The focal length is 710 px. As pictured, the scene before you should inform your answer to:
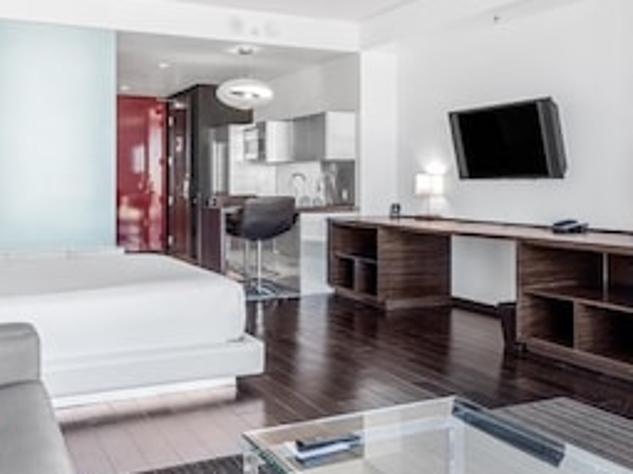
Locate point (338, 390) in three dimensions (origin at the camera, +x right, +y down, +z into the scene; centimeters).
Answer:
(12, 78, 376)

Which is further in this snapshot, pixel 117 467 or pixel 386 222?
pixel 386 222

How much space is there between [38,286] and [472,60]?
3.91 meters

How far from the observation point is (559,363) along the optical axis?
4.20 meters

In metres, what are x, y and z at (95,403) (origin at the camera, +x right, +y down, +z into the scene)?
(-1.06, 0.79, 3.55)

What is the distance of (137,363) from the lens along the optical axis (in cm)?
351

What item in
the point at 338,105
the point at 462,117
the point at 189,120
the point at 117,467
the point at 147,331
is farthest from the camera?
the point at 189,120

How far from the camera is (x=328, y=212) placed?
6.90 m

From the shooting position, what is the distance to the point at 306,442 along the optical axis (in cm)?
219

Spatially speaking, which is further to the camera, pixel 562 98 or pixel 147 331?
pixel 562 98

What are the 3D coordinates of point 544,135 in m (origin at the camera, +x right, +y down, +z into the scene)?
(1.63, -0.73, 5.00)

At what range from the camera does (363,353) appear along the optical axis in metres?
4.55

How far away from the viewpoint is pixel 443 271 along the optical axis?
20.6ft

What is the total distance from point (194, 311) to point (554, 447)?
206 cm

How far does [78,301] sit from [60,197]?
8.30 ft

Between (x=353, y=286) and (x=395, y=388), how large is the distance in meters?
2.83

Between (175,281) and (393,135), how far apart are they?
3.73m

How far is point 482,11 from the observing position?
5.18 meters

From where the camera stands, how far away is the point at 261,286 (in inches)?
285

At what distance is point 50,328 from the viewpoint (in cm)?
338

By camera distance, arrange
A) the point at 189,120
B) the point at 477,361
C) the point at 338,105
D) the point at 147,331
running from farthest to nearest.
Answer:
the point at 189,120
the point at 338,105
the point at 477,361
the point at 147,331

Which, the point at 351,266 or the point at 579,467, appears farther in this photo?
the point at 351,266

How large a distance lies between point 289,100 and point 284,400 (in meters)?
5.35
